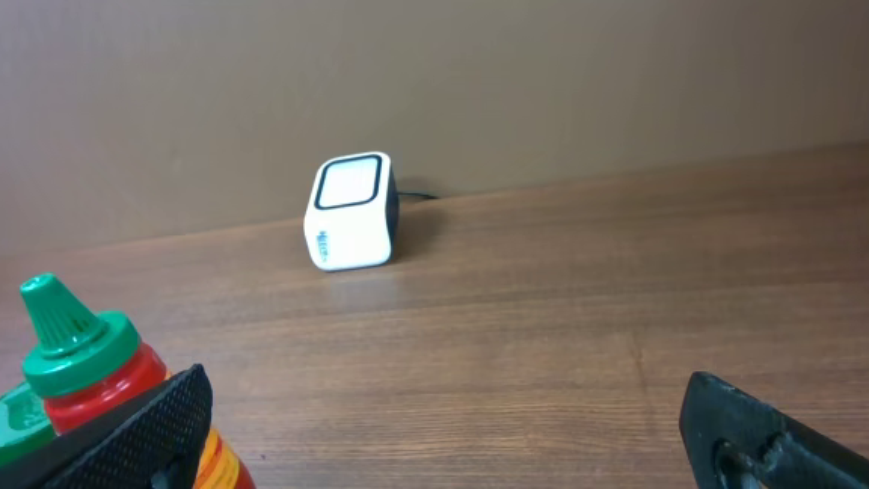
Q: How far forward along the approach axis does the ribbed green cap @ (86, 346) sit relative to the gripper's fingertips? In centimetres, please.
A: Roughly 7.7 cm ahead of the tips.
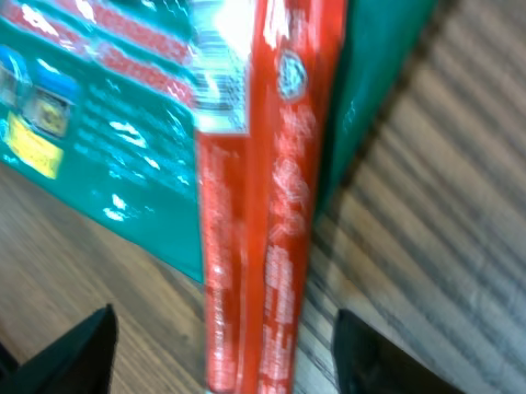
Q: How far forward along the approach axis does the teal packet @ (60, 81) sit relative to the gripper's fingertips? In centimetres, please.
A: Roughly 4.0 cm ahead of the tips.
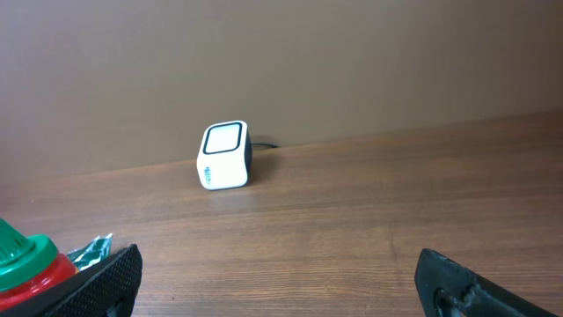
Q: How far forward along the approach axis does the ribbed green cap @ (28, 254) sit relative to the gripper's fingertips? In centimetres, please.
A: Roughly 12.3 cm ahead of the tips.
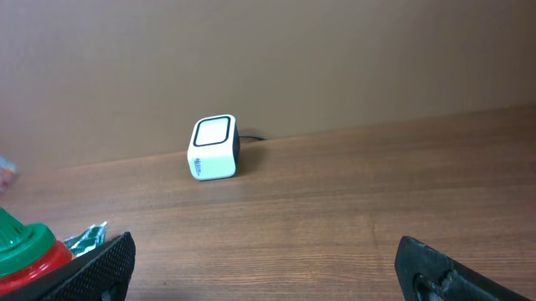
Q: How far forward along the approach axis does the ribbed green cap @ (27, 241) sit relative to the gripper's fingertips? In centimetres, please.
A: Roughly 12.2 cm ahead of the tips.
